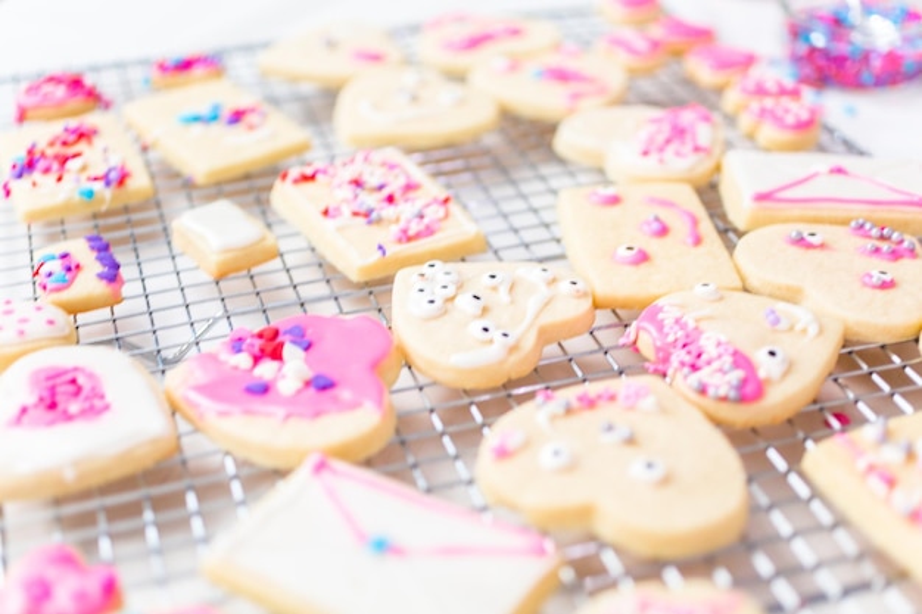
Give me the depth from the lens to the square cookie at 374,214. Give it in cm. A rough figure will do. 55 cm
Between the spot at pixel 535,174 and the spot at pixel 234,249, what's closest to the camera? the spot at pixel 234,249
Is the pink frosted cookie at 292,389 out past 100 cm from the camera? no
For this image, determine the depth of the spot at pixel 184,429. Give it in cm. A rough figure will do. 47 cm
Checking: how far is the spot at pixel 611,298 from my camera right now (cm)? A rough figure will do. 52 cm
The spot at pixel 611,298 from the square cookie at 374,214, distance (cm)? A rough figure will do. 9 cm
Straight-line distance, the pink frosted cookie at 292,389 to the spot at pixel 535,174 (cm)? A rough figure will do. 19 cm
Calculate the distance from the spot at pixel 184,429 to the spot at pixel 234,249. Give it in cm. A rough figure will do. 8 cm
